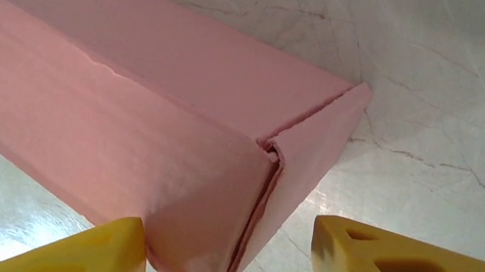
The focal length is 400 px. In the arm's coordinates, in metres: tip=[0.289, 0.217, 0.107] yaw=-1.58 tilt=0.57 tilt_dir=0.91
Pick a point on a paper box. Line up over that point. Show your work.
Paper box: at (137, 106)
Spot straight below the gripper: (228, 239)
Gap right in the picture ≈ -0.020 m
Gap up in the picture ≈ 0.030 m
Picture right, in the arm's axes = (cos(yaw), sin(yaw)) = (cos(-1.58), sin(-1.58)) = (-0.009, -1.000)
Picture up, in the arm's axes = (-sin(yaw), cos(yaw)) = (1.000, -0.009)
Move = gap right * picture right + gap up * picture up = -0.020 * (-0.009, -1.000) + 0.030 * (1.000, -0.009) = (0.030, 0.020) m
Goal = tip + move = (0.289, 0.217) + (0.030, 0.020) = (0.319, 0.237) m
Length of the move = sqrt(0.030^2 + 0.020^2) = 0.036 m
Already lined up (within 0.02 m)? 0.036 >= 0.02, so no
